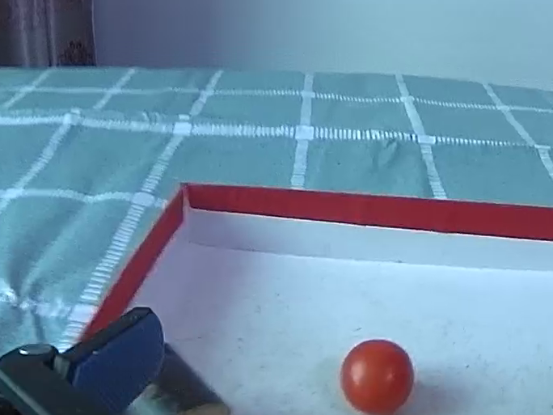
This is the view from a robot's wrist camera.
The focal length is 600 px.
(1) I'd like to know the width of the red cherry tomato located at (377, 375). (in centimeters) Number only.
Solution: 2.6
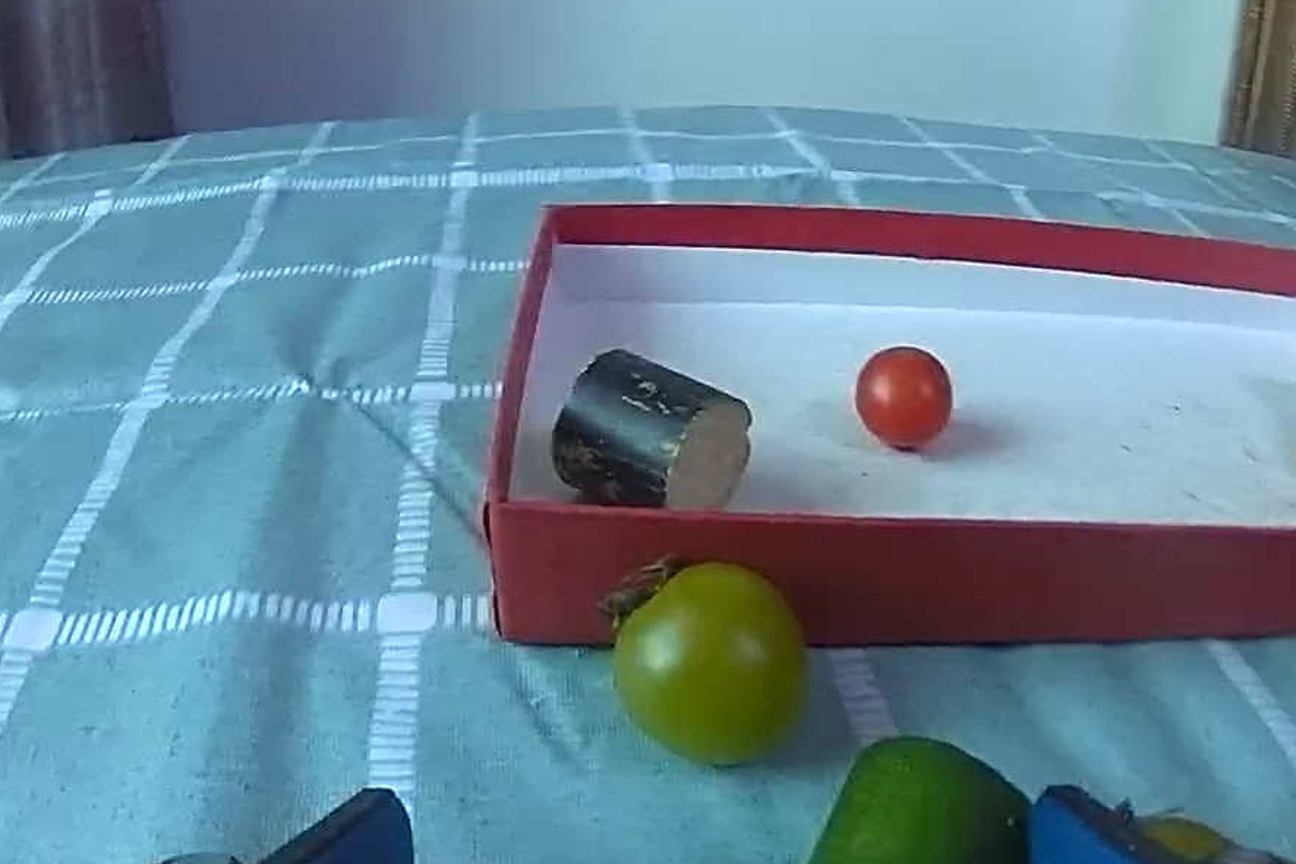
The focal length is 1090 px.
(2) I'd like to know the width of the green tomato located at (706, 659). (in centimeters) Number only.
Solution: 3.3
